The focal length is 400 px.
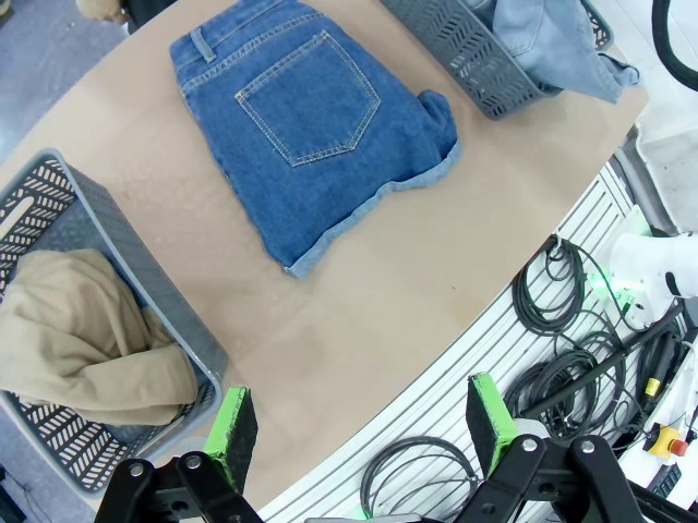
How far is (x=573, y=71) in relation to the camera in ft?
1.14

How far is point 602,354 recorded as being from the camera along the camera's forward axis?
0.69 metres

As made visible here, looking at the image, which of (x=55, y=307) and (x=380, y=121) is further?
(x=380, y=121)

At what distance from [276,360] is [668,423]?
3.055 ft

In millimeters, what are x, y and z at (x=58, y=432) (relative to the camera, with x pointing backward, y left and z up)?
(-324, 323, -190)

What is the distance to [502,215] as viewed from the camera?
49.8cm

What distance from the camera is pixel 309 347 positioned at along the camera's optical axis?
458 mm

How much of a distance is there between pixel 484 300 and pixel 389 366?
0.496 feet

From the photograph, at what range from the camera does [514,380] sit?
65.9cm

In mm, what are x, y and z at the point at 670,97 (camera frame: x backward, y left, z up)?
(-1187, -1408, 719)

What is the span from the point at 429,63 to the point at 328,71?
16.2 centimetres

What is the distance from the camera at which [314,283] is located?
0.46m

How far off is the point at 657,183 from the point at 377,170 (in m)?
1.86

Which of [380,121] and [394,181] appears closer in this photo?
[380,121]

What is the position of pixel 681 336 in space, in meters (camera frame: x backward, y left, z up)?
(-0.728, -0.846, -0.189)

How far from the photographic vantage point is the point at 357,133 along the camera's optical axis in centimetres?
41.1

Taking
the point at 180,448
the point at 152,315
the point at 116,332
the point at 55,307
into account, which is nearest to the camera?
the point at 55,307

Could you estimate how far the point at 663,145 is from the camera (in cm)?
132.3

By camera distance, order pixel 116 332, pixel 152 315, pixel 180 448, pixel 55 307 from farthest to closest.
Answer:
pixel 180 448 > pixel 152 315 > pixel 116 332 > pixel 55 307

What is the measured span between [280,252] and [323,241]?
5.3 centimetres

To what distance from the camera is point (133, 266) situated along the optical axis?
0.33 m

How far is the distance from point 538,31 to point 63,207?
59.4 cm

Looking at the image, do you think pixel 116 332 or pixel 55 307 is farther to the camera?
pixel 116 332
